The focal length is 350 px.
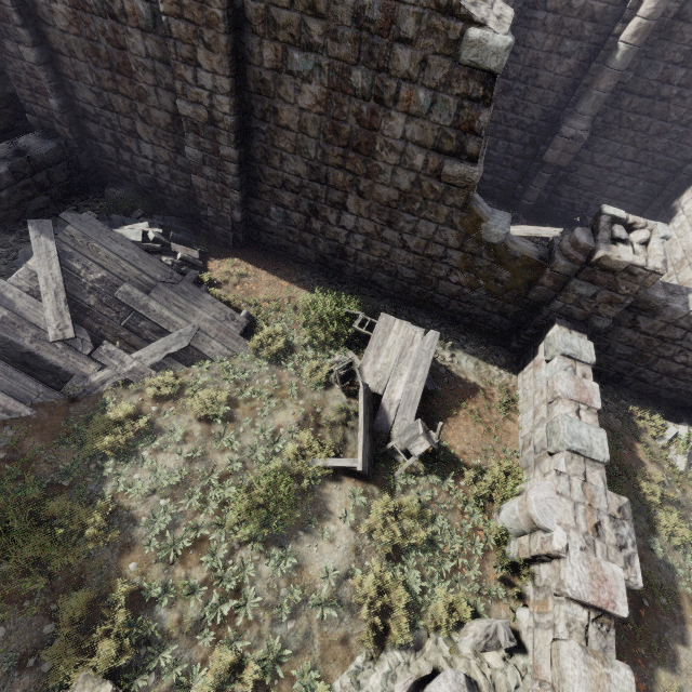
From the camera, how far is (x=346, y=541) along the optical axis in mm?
5781

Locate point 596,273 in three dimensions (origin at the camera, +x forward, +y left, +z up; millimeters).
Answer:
(7215, -5219, 1522)

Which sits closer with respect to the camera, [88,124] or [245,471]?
[245,471]

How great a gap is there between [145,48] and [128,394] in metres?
7.17

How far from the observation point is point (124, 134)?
9031 millimetres

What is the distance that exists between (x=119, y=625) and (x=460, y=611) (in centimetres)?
486

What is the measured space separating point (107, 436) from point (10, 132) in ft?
34.0

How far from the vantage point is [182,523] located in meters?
5.48

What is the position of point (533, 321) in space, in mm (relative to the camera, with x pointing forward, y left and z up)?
(8688, -4710, 611)

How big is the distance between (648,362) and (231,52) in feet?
38.4

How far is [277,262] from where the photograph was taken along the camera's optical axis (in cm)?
1000

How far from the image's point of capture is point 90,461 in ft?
19.0

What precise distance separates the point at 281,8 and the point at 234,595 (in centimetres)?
956

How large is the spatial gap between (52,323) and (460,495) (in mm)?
8250

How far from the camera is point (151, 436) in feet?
20.5

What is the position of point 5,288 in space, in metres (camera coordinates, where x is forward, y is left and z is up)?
(6.41, 6.30, 1.07)

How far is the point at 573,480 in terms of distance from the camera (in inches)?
225

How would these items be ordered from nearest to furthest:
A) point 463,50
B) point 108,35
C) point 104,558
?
point 104,558 < point 463,50 < point 108,35

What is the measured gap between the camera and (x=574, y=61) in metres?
11.9

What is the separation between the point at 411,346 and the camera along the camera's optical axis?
7785mm

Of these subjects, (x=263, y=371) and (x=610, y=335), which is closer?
(x=263, y=371)

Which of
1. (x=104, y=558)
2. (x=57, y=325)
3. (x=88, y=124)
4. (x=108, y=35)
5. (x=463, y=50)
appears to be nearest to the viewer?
(x=104, y=558)
